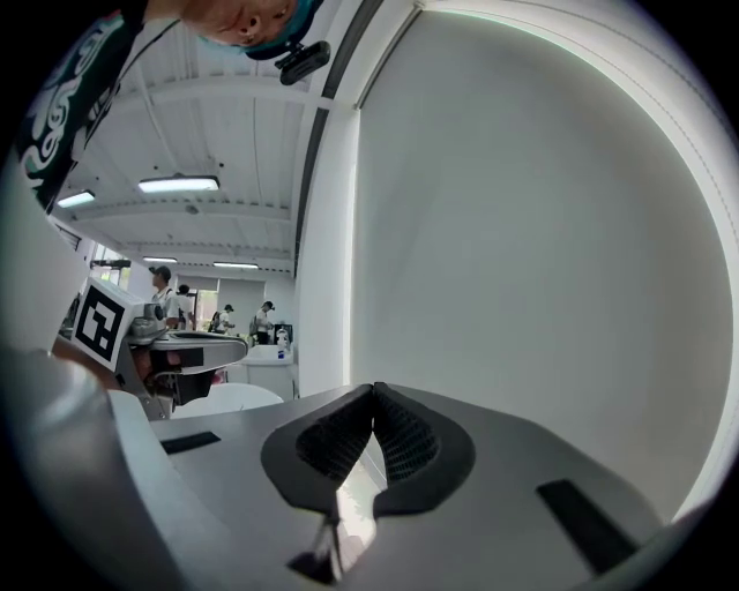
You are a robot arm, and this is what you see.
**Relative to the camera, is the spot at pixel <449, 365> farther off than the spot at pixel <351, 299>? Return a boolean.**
false

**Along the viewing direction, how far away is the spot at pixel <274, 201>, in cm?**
229.3 cm

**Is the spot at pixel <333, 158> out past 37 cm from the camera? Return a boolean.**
true

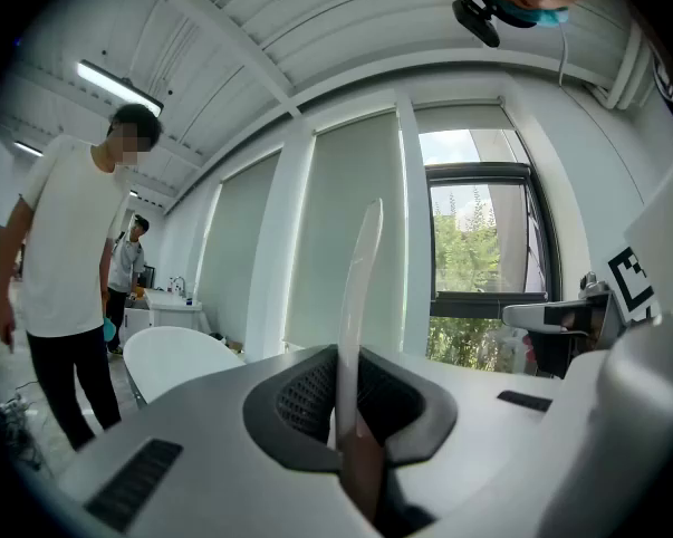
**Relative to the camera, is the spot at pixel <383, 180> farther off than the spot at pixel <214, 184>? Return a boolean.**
false

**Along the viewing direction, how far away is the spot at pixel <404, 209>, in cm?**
95.0 cm

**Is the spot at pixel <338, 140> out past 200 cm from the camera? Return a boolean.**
false

